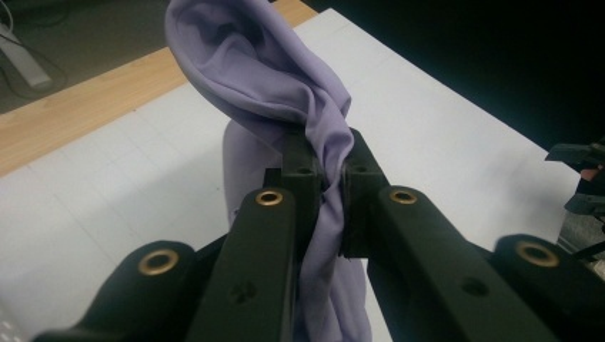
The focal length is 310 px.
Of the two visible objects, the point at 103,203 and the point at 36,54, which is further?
the point at 36,54

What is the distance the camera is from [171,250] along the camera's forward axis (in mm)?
63

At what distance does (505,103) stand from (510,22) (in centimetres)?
16.2

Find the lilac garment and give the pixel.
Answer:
(263, 64)

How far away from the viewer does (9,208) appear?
0.289m

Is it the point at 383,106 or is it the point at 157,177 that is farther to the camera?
the point at 383,106

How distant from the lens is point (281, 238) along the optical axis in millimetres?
64

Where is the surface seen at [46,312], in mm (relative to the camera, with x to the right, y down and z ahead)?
(-210, 116, 251)

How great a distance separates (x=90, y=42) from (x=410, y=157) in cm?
148.6

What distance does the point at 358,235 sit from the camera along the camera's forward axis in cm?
8.7

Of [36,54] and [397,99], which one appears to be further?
[36,54]

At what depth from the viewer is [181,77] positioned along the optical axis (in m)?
0.431

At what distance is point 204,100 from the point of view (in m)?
0.404

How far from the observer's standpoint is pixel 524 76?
624mm

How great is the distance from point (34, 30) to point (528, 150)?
1.765 metres

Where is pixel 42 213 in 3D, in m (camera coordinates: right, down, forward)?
(-0.248, 0.040, 0.293)

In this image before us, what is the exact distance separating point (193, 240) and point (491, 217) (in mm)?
358

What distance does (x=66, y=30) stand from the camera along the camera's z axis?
4.347 feet
